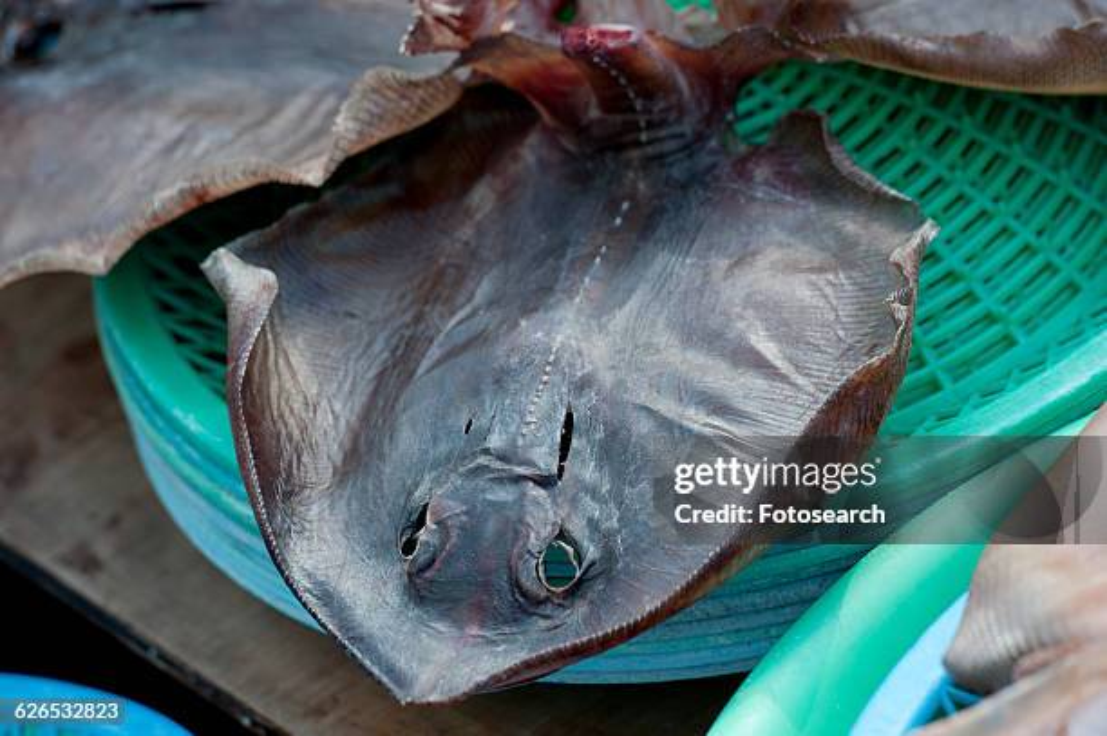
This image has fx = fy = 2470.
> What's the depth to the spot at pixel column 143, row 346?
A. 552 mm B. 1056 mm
B
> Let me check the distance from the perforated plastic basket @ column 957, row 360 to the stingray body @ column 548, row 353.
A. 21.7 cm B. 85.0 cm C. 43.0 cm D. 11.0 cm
A
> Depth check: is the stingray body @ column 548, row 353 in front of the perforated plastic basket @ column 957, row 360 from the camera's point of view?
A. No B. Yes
B
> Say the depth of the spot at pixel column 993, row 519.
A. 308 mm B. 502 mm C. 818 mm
C
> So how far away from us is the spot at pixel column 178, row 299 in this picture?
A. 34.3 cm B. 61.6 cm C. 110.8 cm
C
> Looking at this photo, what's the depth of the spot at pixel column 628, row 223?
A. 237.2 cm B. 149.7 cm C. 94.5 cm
C
